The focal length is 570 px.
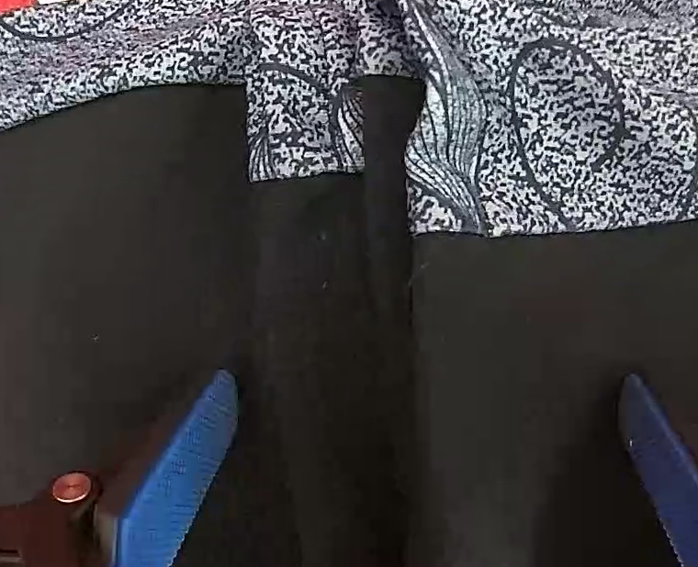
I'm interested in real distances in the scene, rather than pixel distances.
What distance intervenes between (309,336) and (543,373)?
0.055 meters

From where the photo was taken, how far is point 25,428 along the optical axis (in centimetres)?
14.1

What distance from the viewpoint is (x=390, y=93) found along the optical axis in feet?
0.443

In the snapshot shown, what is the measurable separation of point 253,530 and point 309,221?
0.257 ft

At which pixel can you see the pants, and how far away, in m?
[54,310], 0.146 m

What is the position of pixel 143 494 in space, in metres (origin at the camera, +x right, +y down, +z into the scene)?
(-0.033, 0.034, 0.082)

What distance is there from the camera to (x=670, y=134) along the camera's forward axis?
12.1 centimetres

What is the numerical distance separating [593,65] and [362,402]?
98 mm

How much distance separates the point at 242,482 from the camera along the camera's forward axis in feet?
0.432

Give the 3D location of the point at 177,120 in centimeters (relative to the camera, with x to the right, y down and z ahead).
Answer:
(-4.9, -4.4, 14.9)

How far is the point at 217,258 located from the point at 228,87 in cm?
4.8

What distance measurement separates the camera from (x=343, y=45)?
0.450 ft

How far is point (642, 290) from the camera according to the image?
126mm

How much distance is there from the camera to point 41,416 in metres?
0.141

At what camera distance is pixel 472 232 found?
13.1 centimetres
